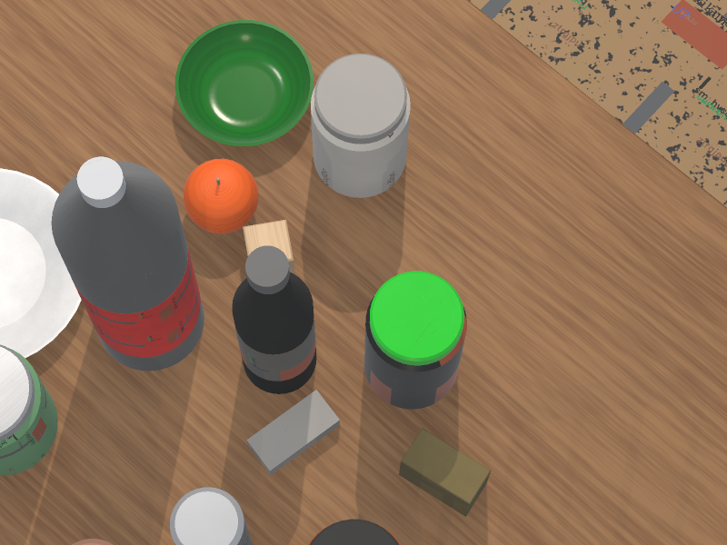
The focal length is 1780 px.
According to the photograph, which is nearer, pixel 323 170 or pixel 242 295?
pixel 242 295

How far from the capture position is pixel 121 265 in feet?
3.98

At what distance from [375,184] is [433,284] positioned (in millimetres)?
168

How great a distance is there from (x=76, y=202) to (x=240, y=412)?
0.30 meters

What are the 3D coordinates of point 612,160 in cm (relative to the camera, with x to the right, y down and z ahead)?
(21.0, -9.5, 150.4)

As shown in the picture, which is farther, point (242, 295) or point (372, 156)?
point (372, 156)

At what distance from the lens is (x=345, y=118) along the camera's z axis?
4.516ft

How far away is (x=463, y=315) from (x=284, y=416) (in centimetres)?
18.6

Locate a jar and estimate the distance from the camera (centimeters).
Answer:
[360,125], 137.5 centimeters

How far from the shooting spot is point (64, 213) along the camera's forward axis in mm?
1213

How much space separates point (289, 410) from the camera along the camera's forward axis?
141.5 cm

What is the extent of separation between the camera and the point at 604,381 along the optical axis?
1.44 meters

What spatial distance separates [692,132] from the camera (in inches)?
87.41

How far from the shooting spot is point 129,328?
1.33 metres

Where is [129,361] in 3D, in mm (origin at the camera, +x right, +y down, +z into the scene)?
(-186, 71, 1421)

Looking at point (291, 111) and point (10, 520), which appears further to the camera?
point (291, 111)

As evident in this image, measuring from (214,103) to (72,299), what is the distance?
21.1cm

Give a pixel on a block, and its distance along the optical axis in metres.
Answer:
[293,432], 1.410 metres

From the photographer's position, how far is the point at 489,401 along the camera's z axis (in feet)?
4.71
